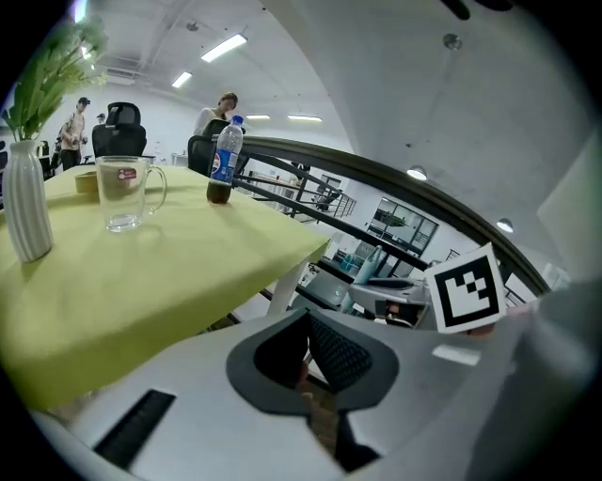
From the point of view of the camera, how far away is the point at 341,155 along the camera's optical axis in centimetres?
42.1

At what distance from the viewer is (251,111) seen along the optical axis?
3.91 m

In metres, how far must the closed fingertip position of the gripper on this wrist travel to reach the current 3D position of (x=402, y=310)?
0.12

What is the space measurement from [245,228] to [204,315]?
183mm

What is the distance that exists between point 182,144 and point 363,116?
18.265ft

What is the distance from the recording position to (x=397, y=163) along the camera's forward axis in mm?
3953

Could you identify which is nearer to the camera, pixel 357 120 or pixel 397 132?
pixel 357 120

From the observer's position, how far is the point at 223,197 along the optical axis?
0.34 metres

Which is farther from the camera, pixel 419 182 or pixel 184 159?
pixel 184 159

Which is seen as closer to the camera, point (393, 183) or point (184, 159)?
point (393, 183)

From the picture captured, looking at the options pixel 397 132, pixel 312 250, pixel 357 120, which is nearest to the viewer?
pixel 312 250

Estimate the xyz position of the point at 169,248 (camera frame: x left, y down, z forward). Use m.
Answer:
(0.165, 0.011, 0.139)

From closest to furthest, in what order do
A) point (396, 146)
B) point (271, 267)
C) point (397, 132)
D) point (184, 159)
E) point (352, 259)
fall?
point (271, 267)
point (397, 132)
point (396, 146)
point (184, 159)
point (352, 259)

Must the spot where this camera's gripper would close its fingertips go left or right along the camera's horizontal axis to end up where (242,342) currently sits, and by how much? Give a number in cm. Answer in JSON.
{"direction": "left", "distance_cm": 3.9}

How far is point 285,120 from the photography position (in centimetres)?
406.8

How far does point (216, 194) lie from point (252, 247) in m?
0.22

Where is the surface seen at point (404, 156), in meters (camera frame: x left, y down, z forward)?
(-3.111, -2.534, 3.403)

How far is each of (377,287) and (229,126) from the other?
0.46m

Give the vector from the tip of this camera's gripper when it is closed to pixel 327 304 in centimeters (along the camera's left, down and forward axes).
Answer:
(-10.4, 23.8, 48.4)

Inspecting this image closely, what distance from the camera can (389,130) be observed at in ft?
8.46

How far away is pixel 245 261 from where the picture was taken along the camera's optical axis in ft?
0.58

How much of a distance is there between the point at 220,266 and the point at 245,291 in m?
0.04

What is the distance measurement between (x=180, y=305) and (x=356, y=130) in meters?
3.22

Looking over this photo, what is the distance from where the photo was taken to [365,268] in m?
0.21

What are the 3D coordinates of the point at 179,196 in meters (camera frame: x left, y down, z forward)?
(0.316, -0.110, 0.289)

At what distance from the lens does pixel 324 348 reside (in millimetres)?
79

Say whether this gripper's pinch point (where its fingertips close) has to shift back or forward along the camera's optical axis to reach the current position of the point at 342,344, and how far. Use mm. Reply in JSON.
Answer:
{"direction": "back", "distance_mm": 45}
